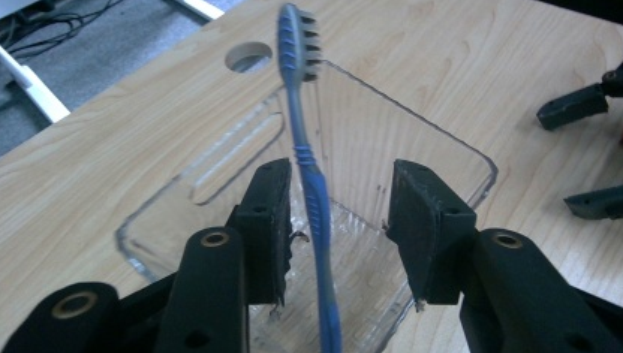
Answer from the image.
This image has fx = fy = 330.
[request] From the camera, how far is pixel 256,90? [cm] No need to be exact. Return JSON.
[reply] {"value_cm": 31}
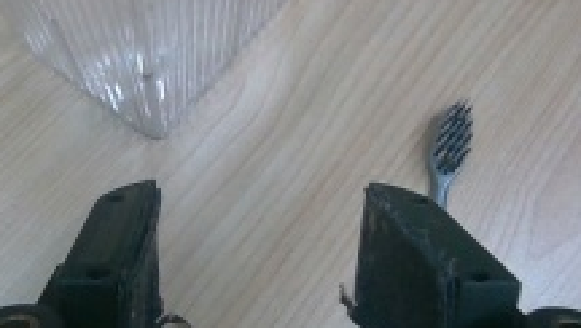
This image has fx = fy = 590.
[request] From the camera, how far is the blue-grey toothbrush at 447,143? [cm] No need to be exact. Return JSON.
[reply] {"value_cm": 23}
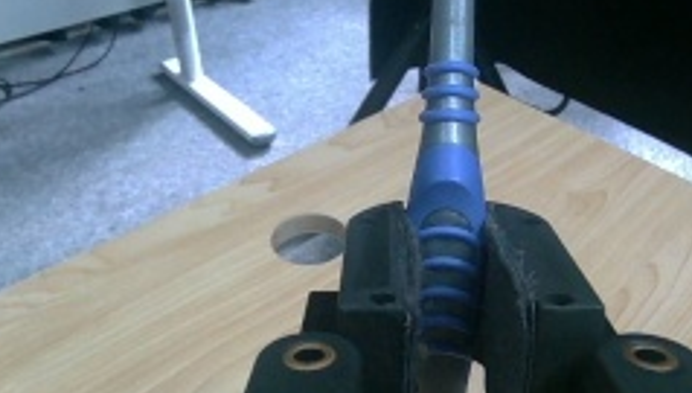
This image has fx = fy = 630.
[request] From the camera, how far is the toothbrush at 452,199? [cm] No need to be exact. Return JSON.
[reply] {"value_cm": 10}
